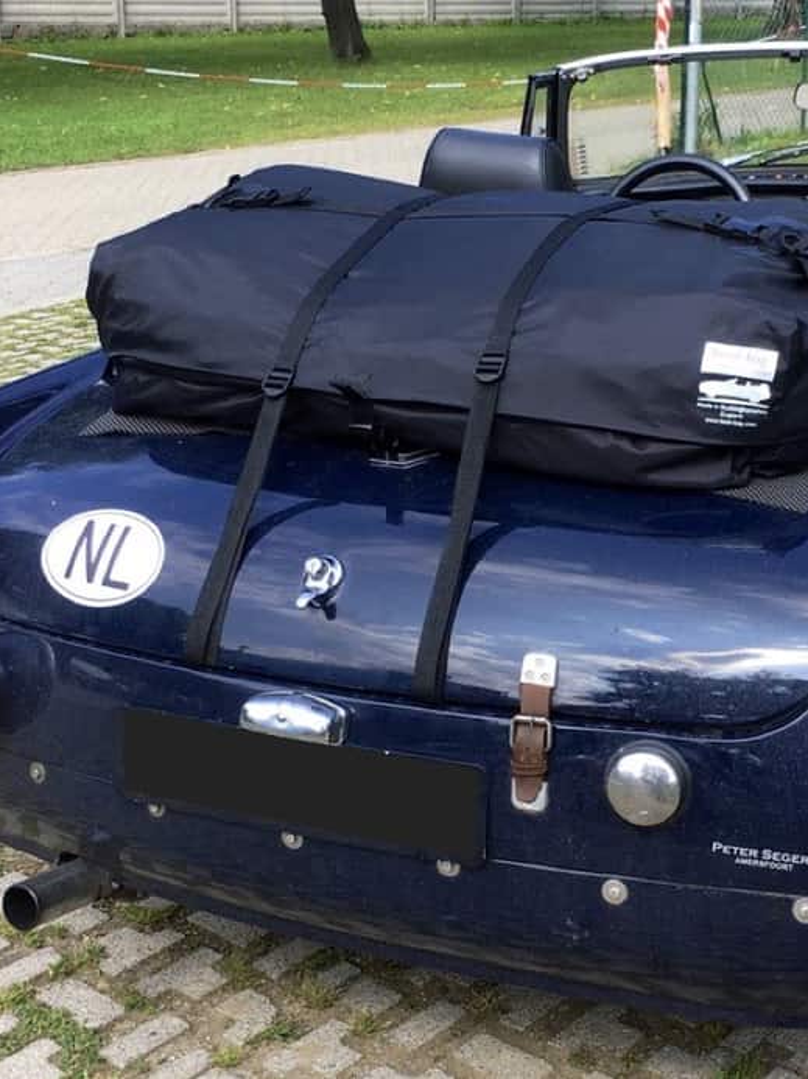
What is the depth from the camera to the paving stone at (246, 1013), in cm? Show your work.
Edges: (222, 1034), (271, 1001)
True size across the line of sight ≈ 10.4 cm
Size in the image = √((271 − 222)² + (1034 − 1001)²) = 59 px
Focal length ≈ 1670 px
Distance = focal length × true size ÷ size in the image = 1670 × 10.4 ÷ 59 = 294.4 cm
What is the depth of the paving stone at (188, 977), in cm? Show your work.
Edges: (148, 996), (219, 953)
True size across the line of sight ≈ 15.1 cm
Size in the image = √((219 − 148)² + (996 − 953)²) = 83 px
Distance = focal length × true size ÷ size in the image = 1670 × 15.1 ÷ 83 = 303.8 cm
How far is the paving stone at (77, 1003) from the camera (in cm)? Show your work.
Edges: (50, 984), (113, 1021)
True size across the line of sight ≈ 13.1 cm
Size in the image = √((113 − 50)² + (1021 − 984)²) = 73 px
Distance = focal length × true size ÷ size in the image = 1670 × 13.1 ÷ 73 = 299.7 cm
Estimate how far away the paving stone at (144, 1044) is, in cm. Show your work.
Edges: (106, 1060), (180, 1017)
True size across the line of sight ≈ 14.7 cm
Size in the image = √((180 − 106)² + (1060 − 1017)²) = 86 px
Distance = focal length × true size ÷ size in the image = 1670 × 14.7 ÷ 86 = 285.5 cm
